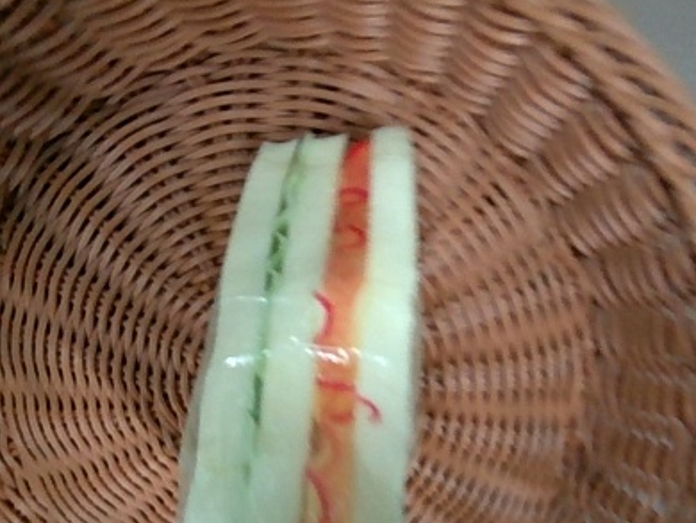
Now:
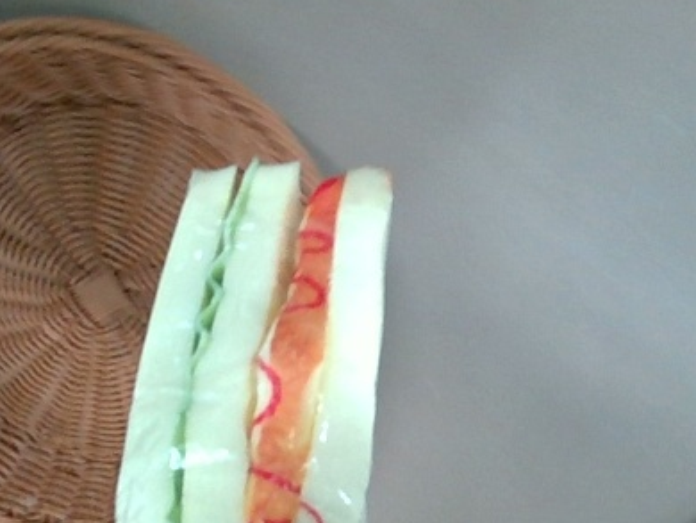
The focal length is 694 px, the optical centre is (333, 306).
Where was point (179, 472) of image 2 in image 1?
moved
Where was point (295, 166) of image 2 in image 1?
moved
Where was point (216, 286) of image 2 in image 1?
moved
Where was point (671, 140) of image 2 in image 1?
out of view
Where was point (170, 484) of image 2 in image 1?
moved
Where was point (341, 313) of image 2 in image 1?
moved
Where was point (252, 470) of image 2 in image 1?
moved
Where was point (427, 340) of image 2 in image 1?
out of view
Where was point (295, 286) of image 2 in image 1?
moved
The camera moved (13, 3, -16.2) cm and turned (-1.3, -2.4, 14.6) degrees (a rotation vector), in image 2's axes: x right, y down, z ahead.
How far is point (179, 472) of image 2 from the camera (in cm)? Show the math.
Match in image 1: it moved, so can't triangulate
Depth by eye ≈ 12.4 cm
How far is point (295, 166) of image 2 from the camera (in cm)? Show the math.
Match in image 1: it moved, so can't triangulate
Depth by eye ≈ 16.3 cm
